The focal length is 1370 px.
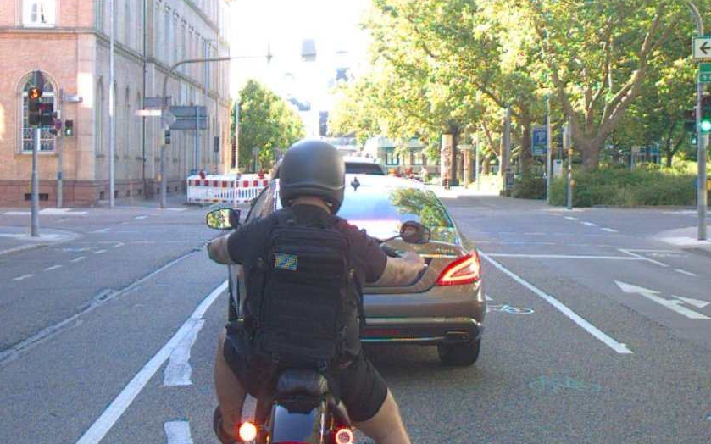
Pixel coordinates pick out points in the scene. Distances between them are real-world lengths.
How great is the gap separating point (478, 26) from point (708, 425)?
53.0 meters

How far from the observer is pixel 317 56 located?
51.8m

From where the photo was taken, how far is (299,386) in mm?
4835

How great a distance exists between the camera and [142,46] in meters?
59.7

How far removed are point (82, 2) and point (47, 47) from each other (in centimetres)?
198

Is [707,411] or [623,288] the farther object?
[623,288]

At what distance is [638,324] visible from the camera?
13.6 metres

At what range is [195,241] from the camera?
28.6 meters

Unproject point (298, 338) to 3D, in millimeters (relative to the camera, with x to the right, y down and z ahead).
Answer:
(-201, 393, 4870)

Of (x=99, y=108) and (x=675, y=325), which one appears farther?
(x=99, y=108)

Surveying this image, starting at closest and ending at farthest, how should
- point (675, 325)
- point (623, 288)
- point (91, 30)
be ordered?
1. point (675, 325)
2. point (623, 288)
3. point (91, 30)

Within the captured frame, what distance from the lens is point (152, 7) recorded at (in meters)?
60.4

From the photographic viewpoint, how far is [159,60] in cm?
6320

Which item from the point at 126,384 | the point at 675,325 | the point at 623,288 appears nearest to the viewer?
the point at 126,384

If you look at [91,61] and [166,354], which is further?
[91,61]

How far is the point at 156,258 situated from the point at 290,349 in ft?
63.1

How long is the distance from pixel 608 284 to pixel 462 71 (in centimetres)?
5343

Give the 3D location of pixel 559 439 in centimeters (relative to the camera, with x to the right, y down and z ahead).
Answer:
(116, 117, 782)

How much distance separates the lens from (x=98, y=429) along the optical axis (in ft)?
26.7

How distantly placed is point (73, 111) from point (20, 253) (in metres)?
23.4

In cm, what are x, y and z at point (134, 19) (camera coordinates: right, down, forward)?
(-925, -809, 5695)

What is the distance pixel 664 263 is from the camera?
2319 centimetres

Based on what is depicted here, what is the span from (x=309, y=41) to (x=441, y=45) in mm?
19778
